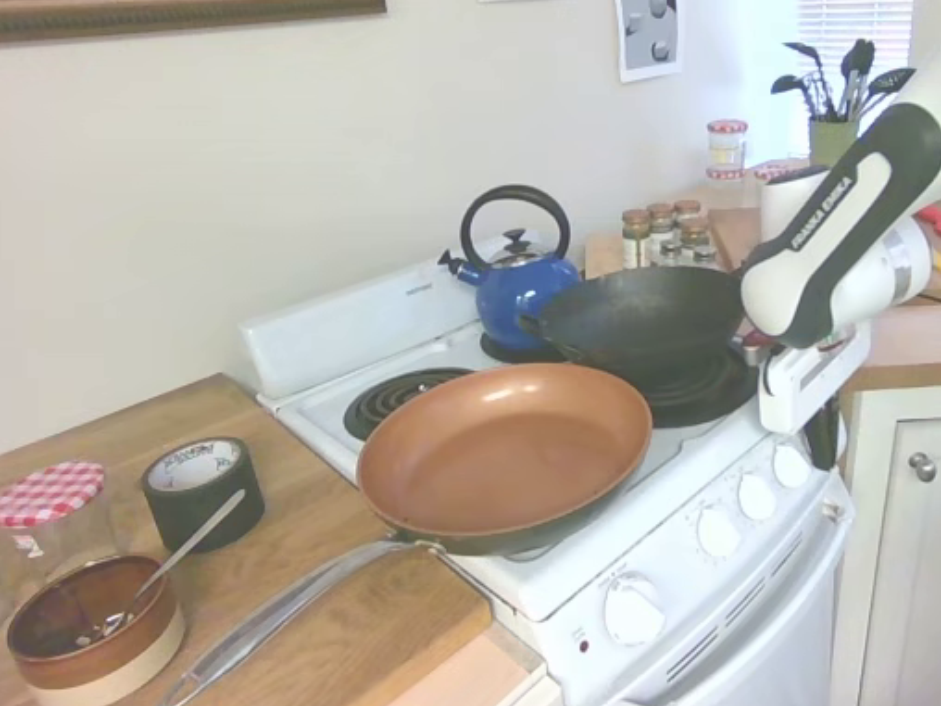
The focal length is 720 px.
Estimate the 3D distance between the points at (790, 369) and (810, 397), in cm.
5.8
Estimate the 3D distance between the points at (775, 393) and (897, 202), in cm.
28.0
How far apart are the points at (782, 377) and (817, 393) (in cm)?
7.3
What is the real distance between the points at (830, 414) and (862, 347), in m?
0.089
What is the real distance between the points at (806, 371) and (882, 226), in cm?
26.4
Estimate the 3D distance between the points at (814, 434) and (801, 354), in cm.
13.1
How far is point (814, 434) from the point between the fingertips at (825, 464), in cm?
5.0
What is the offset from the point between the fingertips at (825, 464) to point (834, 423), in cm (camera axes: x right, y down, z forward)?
0.4, -5.1, -2.0
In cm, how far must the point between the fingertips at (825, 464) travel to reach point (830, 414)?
7.0
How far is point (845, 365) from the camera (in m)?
0.813
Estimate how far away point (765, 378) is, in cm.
72.7
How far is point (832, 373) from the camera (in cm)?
79.3
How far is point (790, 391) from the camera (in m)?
0.731
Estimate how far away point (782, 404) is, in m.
0.730
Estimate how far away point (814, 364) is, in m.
0.766
